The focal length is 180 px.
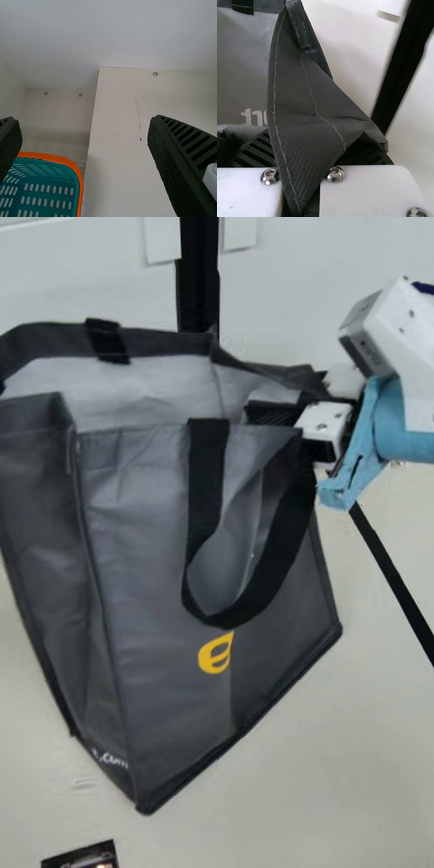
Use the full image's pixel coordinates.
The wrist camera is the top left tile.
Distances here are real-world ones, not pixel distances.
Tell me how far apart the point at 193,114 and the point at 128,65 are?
0.753ft

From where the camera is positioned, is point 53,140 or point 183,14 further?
point 53,140

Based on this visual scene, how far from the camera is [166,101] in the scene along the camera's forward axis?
0.507m

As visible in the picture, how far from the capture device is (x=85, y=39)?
467 millimetres

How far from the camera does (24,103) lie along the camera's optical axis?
703 mm

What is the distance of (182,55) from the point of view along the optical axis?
19.25 inches

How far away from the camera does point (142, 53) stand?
0.492 metres

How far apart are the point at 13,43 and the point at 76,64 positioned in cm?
19.8

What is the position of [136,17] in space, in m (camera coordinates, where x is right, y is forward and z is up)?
(0.063, 0.400, 0.207)

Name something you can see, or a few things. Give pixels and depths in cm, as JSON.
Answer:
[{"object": "table", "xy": [122, 172], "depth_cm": 42.5}]

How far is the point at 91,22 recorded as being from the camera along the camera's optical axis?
1.372ft

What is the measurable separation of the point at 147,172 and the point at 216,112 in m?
0.251

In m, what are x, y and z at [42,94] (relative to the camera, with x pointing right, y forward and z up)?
(-0.275, 0.719, 0.058)

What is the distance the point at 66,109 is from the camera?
68.4 cm

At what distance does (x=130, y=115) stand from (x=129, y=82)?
113mm

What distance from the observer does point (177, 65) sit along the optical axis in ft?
1.723

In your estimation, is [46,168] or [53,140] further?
[53,140]

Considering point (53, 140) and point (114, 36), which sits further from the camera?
point (53, 140)
